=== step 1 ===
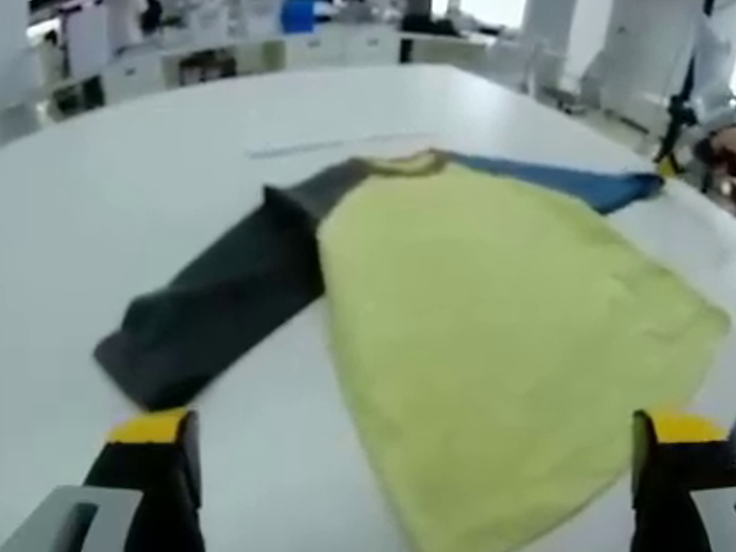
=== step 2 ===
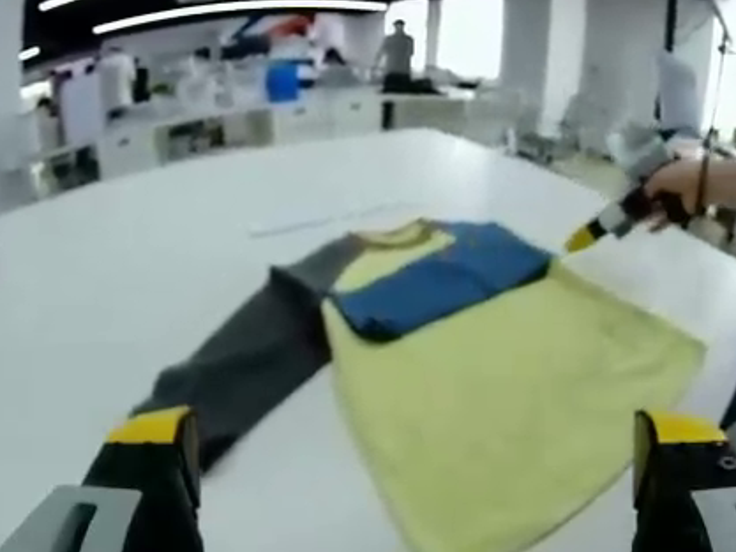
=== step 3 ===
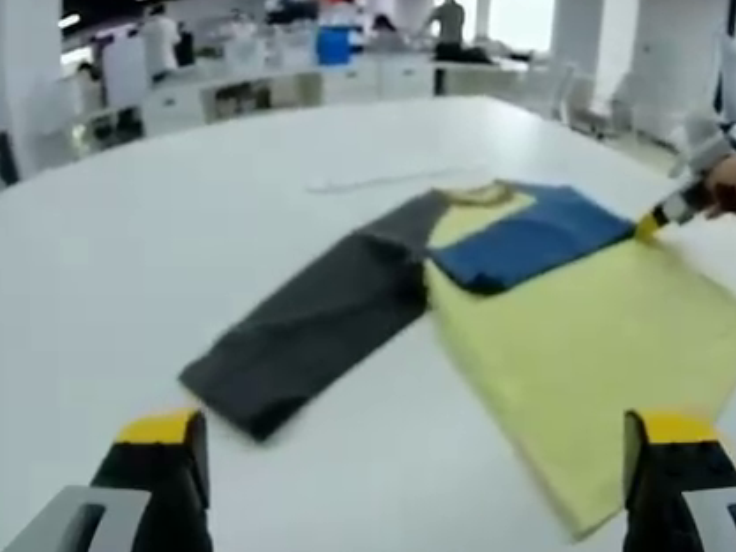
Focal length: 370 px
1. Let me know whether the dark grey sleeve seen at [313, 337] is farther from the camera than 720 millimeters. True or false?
False.
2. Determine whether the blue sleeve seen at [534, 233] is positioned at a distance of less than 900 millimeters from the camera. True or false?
True.
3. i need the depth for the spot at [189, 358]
284 millimeters.
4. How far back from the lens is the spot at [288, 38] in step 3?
2044 millimeters.
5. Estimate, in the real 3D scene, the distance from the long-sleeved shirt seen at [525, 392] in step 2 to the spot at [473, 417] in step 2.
53 millimeters.
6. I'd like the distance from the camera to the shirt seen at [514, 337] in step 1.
257 millimeters.
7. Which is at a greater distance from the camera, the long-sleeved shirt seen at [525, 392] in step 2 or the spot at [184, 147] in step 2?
The spot at [184, 147] in step 2.
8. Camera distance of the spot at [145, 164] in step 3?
708 millimeters.
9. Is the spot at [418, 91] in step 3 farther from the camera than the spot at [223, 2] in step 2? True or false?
False.
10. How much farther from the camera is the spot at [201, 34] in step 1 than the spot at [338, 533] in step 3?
1581 millimeters.
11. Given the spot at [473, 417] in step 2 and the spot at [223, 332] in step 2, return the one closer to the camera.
The spot at [473, 417] in step 2.
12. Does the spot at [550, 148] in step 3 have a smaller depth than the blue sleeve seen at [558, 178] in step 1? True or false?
False.
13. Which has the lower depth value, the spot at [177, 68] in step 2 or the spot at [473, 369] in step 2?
The spot at [473, 369] in step 2.
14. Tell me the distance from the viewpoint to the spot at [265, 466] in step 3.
211 millimeters.
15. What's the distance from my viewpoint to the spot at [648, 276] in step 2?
430 millimeters.
